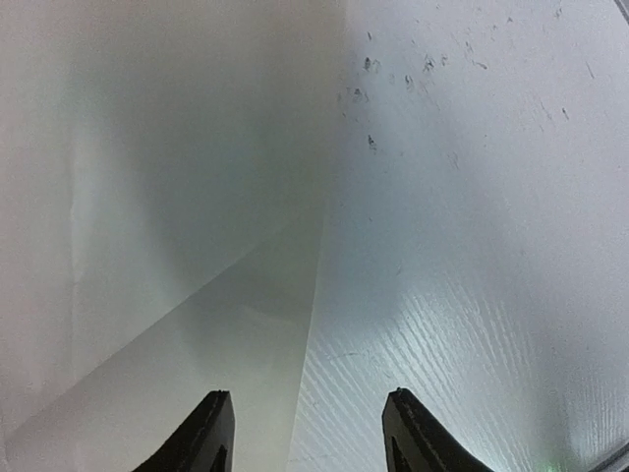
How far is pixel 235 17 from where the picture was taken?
12.9cm

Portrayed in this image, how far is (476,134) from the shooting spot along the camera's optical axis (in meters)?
0.13

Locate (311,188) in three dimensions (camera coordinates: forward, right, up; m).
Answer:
(0.138, 0.002, 0.020)

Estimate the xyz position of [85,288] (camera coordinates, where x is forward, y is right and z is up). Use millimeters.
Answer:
(161, -124, -29)

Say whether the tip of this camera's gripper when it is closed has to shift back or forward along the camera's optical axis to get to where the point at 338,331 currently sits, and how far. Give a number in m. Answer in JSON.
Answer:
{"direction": "forward", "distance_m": 0.053}

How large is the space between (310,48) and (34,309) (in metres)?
0.23

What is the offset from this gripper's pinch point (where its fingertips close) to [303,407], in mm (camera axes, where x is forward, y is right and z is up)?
(62, -4, -35)

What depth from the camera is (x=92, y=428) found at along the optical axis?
18.2 centimetres

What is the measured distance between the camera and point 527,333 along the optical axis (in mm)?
136

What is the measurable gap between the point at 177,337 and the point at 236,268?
51 millimetres

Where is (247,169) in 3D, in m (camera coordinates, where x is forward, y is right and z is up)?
(0.140, -0.025, 0.028)

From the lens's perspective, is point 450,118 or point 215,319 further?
point 215,319

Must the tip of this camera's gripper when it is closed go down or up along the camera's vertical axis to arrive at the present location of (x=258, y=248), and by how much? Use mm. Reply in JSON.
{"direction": "up", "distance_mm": 46}

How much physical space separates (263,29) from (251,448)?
0.21 meters

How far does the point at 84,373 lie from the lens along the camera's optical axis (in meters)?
0.17

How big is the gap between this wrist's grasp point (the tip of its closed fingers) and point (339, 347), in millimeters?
55

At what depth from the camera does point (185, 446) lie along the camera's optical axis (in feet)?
0.21

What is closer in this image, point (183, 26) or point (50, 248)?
point (183, 26)

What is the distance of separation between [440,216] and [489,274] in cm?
3.6

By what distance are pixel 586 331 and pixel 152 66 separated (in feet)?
0.84

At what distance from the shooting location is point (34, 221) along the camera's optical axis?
16.0 cm

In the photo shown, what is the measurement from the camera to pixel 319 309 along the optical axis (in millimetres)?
146

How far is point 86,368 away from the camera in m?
0.17

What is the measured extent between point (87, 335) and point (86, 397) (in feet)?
0.17
